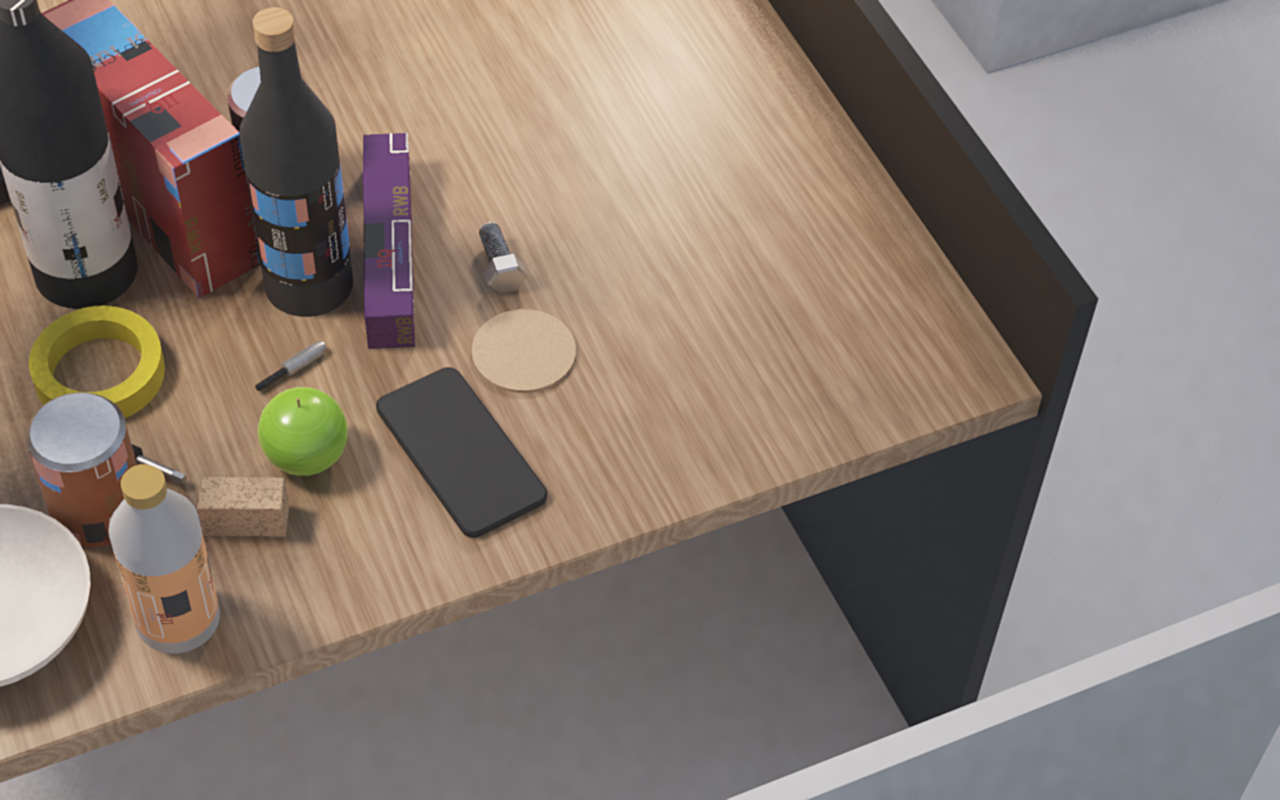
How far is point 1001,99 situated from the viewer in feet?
9.770

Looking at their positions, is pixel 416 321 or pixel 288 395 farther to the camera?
pixel 416 321

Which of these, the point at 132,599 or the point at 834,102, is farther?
the point at 834,102

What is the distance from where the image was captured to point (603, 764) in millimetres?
2340

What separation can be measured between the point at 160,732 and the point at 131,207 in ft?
2.302

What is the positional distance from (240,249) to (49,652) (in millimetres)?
416

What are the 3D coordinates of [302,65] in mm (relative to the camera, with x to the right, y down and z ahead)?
(-315, -312, 2041)

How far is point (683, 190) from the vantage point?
6.424 feet

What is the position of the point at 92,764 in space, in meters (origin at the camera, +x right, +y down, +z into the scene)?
(-0.581, 0.387, 2.322)

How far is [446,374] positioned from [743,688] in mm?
734

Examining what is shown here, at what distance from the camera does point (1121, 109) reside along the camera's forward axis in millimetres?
2973

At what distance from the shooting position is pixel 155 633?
1.630m

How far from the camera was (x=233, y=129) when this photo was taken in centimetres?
176.5

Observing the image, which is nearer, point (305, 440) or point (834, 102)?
point (305, 440)

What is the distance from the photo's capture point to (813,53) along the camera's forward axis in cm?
205.2

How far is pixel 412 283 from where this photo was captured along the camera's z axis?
184.3 cm

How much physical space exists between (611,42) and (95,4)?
488mm
